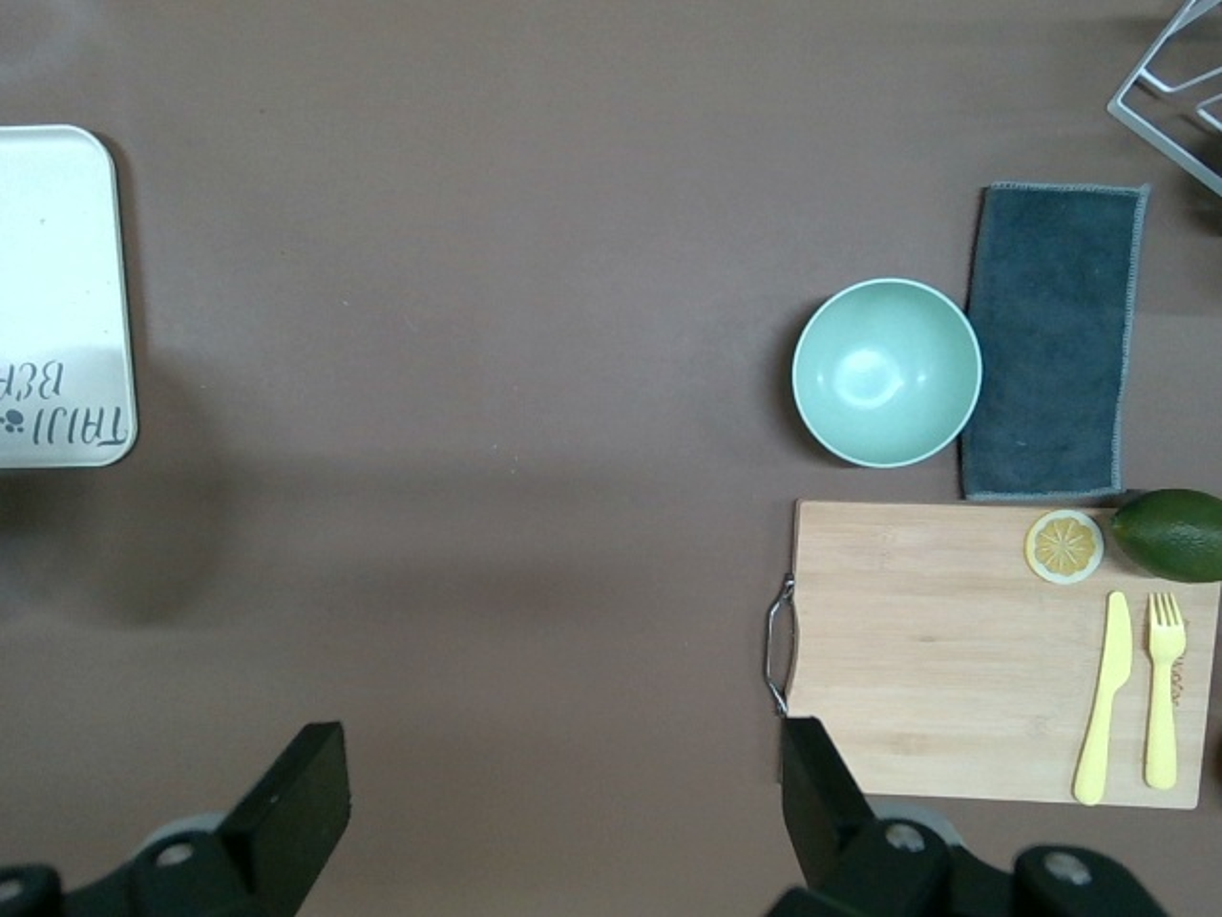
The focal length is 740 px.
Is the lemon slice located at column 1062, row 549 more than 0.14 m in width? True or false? false
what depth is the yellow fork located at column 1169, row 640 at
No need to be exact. Roughly 0.57 m.
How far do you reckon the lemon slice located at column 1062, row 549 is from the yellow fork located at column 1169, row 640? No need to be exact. It's about 0.11 m.
